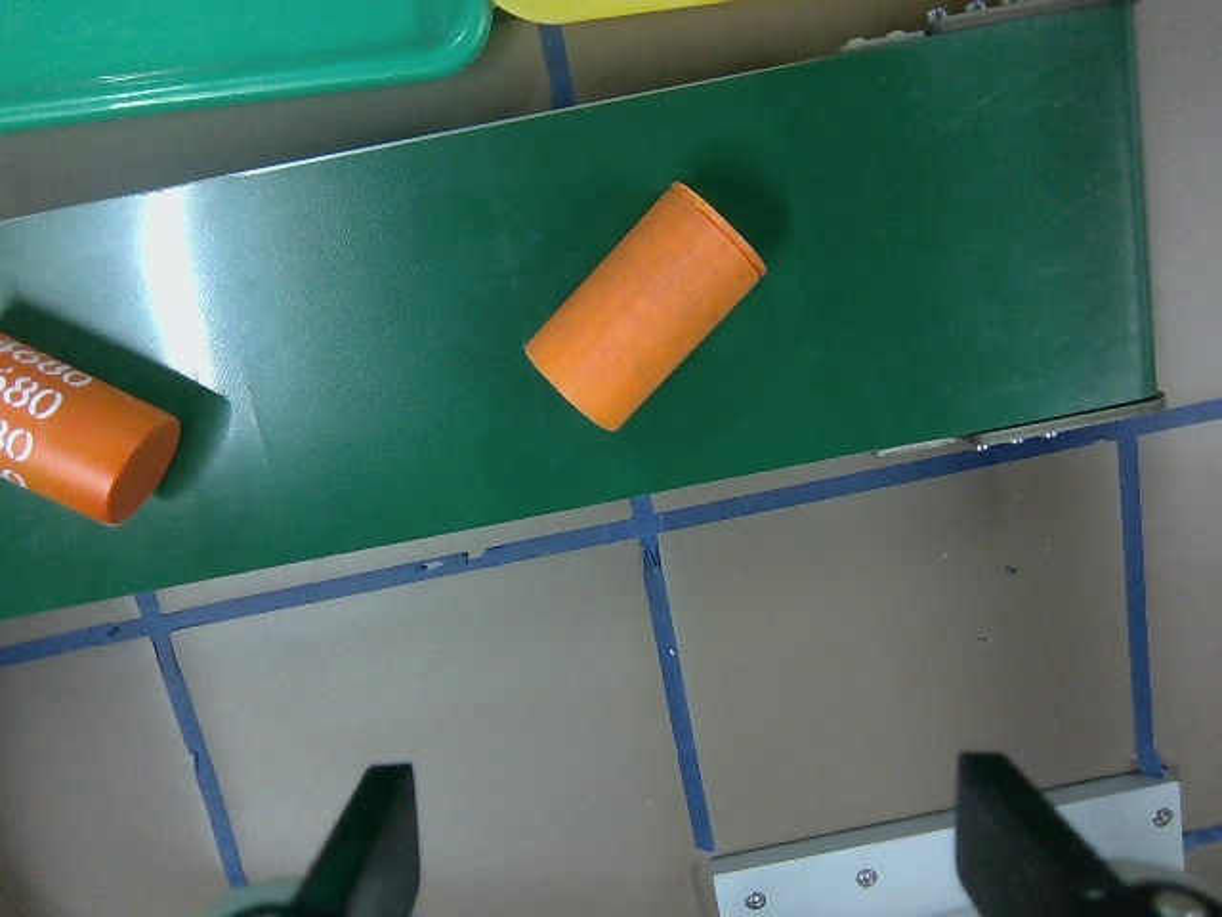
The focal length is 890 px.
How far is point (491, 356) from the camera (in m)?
0.34
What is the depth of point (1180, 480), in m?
0.43
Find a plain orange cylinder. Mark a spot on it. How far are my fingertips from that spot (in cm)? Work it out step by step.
Where the fingertips would meet: pixel (680, 778), depth: about 16.0 cm
Plain orange cylinder: pixel (676, 276), depth: about 31.0 cm
Forward = object depth - fingertip depth = 31.0 - 16.0 = 15.0 cm
Right of the fingertips: about 1.0 cm
Down from the fingertips: about -12.1 cm
Straight-line distance = sqrt(forward^2 + right^2 + down^2) = sqrt(15.0^2 + 1.0^2 + (-12.1)^2) = 19.3 cm
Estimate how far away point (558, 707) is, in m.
0.45
